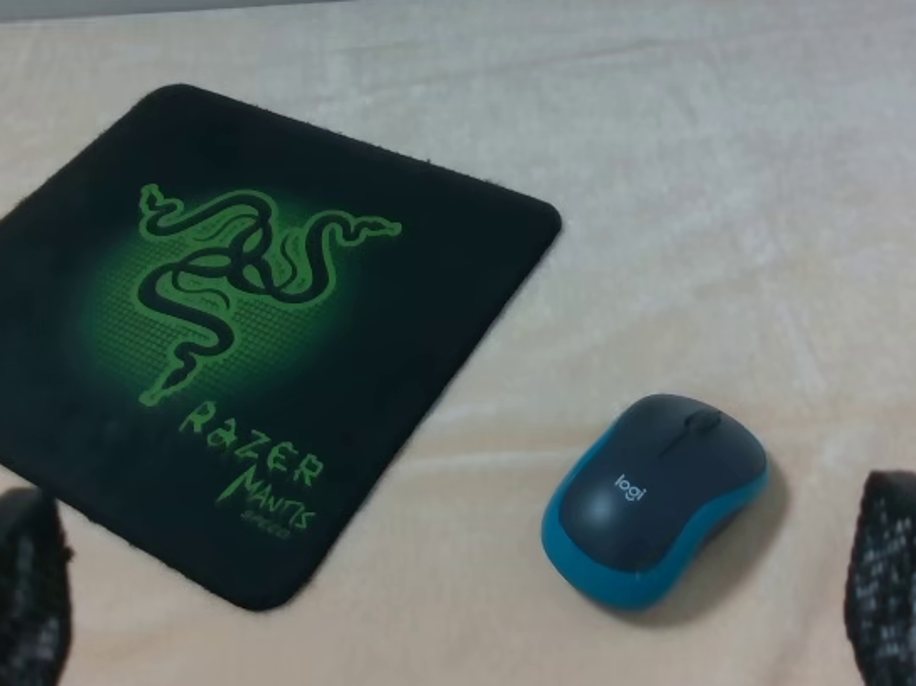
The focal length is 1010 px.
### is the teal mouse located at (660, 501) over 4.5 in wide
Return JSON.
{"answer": false}

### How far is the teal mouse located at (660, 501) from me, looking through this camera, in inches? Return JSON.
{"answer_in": 14}

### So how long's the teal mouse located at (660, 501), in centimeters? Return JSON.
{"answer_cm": 9}

